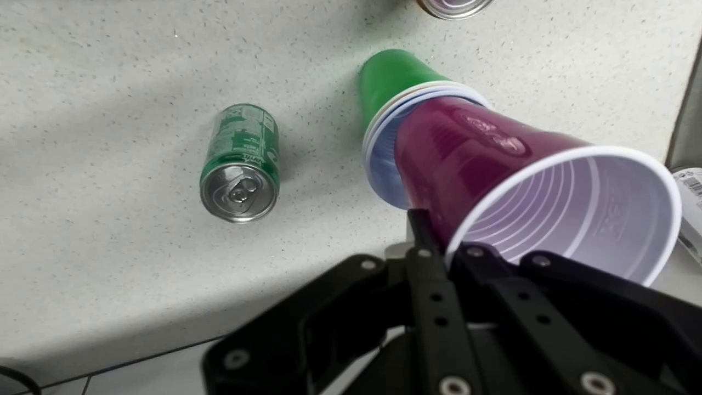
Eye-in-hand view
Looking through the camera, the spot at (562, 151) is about 126 mm away.
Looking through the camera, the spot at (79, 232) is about 426 mm away.
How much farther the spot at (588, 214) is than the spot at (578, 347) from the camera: 103 mm.
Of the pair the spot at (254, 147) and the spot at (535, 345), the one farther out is the spot at (254, 147).
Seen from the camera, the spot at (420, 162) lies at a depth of 179 mm.
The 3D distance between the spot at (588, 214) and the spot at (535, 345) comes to 125 mm.
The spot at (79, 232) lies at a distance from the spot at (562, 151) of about 468 mm.
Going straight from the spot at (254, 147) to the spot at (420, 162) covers 158 mm.
